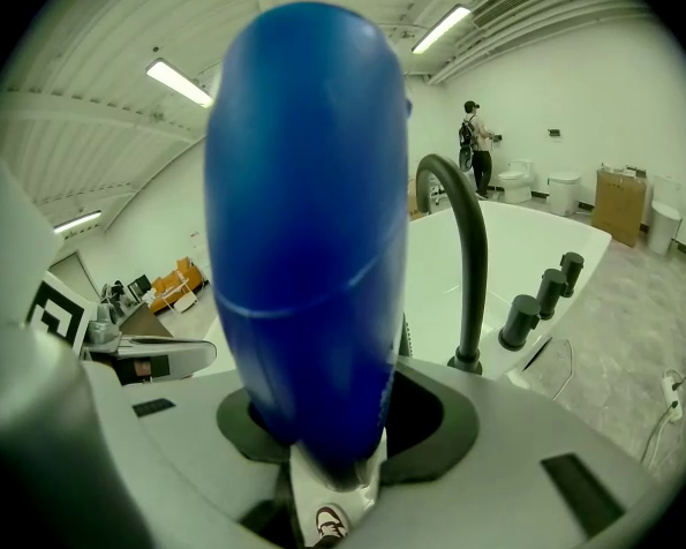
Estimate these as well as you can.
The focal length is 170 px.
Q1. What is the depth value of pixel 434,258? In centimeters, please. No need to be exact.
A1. Maybe 86cm.

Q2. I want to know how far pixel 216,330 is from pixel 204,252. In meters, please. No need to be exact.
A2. Just about 3.16m.

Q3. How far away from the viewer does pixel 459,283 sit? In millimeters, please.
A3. Roughly 918mm from the viewpoint.

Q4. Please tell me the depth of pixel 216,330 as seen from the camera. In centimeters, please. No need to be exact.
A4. About 55cm from the camera.

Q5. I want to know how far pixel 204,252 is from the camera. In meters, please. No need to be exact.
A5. About 2.80m.

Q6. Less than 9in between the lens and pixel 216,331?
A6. nope

